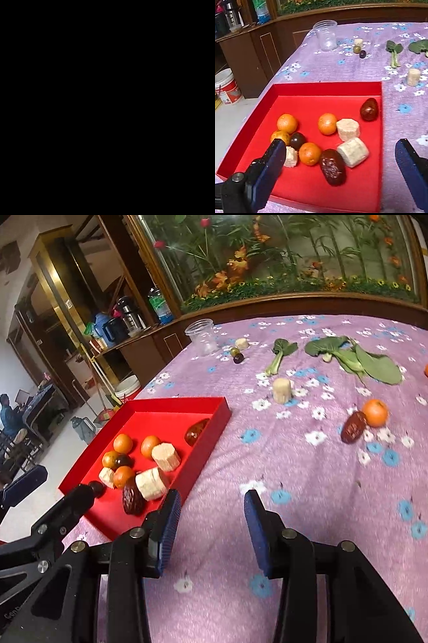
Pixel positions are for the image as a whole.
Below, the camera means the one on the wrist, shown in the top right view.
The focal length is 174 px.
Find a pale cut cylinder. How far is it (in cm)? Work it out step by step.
Pixel: (348, 129)
Edges: (337, 132), (359, 126)
Size in the image = √((359 - 337)² + (132 - 126)²) = 23 px
Physical size ≈ 3.3 cm
Distance from the camera = focal length · physical size / size in the image = 174 · 3.3 / 23 = 25.0 cm
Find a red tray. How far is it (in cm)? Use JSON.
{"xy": [291, 89], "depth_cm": 36.6}
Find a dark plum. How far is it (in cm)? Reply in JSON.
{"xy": [297, 140], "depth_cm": 25.1}
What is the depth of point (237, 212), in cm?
4.8
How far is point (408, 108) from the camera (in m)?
0.30
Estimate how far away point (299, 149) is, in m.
0.25
